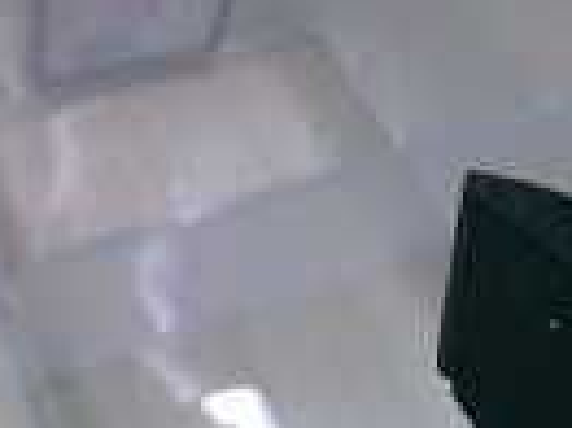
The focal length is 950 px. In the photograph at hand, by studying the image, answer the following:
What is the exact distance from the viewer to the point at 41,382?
0.220 metres

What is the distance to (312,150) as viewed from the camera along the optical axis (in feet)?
0.910

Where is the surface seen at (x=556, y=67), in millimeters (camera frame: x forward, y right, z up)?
(236, 59, 34)

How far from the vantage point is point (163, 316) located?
225mm

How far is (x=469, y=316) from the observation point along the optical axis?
0.100m

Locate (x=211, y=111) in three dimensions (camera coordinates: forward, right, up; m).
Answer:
(0.277, -0.022, 0.030)

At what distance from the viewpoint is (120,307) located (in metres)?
0.205

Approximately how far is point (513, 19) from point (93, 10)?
0.101 m

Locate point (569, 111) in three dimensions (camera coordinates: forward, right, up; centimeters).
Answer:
(23.2, 6.0, 2.3)

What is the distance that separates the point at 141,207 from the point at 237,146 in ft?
0.116

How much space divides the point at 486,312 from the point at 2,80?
6.98 inches

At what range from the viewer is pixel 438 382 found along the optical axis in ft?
0.825

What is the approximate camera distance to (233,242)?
0.657 ft

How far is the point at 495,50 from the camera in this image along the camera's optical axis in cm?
25.1

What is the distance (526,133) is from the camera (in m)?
0.226

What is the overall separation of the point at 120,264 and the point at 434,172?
0.242 feet
